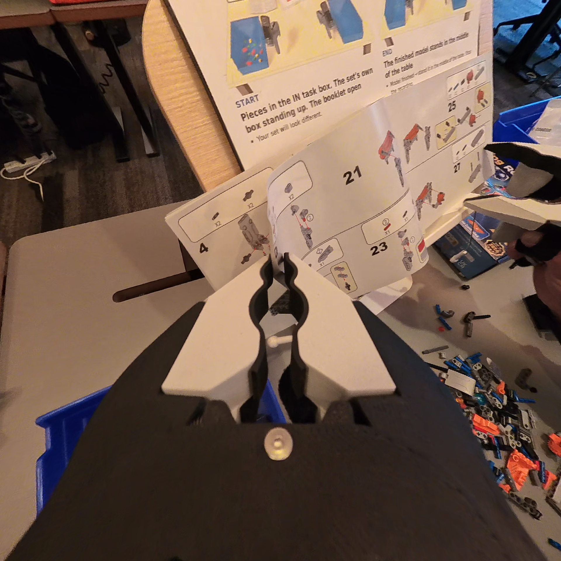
What's the camera's distance to the curled booklet page at (339, 212)?
16.4 cm
Can you tell if the point at (127, 42) is closer to the camera than the point at (115, 396)?
no
Which one is more in the foreground, the point at (178, 89) or the point at (310, 127)?
the point at (178, 89)
What's the depth to the point at (55, 212)?
130.5 cm
